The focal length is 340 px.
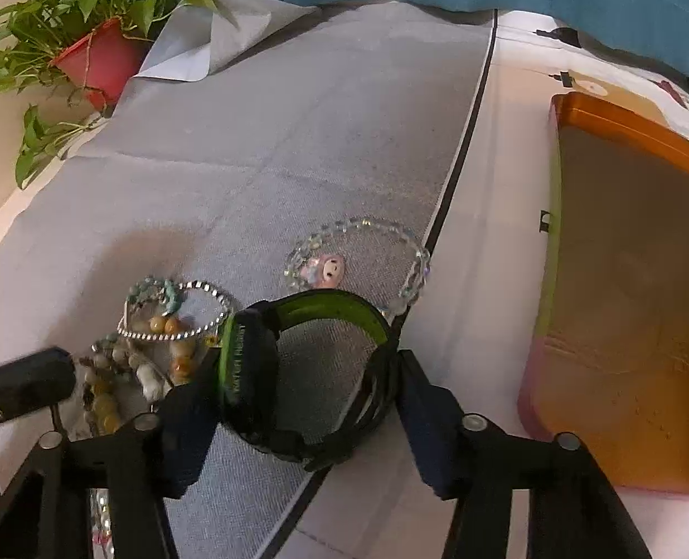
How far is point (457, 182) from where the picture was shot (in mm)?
183

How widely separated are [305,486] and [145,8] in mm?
501

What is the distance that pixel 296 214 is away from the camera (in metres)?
0.190

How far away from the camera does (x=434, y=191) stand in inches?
7.16

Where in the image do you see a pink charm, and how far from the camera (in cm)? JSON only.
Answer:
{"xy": [330, 270], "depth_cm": 16.4}

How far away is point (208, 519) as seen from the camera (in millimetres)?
106

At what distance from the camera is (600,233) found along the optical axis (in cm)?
14.8

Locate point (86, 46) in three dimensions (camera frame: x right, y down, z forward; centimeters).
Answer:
(-34.7, -32.4, 28.7)

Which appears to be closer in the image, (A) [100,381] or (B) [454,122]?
(A) [100,381]

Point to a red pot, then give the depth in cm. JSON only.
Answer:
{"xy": [96, 56], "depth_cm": 31.2}

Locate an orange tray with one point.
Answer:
[641, 307]

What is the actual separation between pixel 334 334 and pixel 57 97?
65.4cm

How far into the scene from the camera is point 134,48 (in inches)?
13.76

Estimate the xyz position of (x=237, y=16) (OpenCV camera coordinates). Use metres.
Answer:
(-0.135, -0.355, 0.344)

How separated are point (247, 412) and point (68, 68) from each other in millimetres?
559

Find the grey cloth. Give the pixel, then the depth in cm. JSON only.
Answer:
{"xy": [252, 156], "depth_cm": 23.3}

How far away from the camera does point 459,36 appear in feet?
1.035

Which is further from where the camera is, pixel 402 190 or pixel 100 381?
pixel 402 190

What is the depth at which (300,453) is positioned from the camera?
3.91 inches

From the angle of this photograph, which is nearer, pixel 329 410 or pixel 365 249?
pixel 329 410

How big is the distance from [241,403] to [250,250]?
0.103 meters
